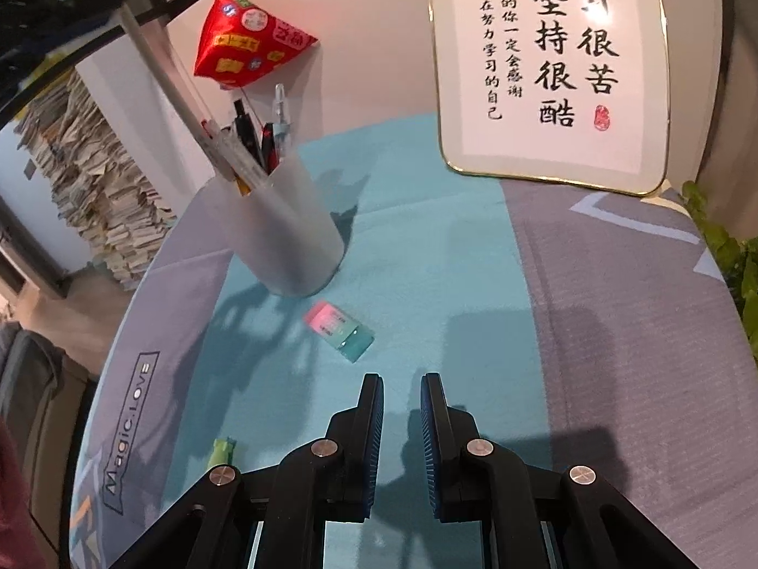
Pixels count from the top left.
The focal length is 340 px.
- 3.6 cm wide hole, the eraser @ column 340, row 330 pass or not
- yes
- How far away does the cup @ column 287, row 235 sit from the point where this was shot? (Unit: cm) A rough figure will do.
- 20 cm
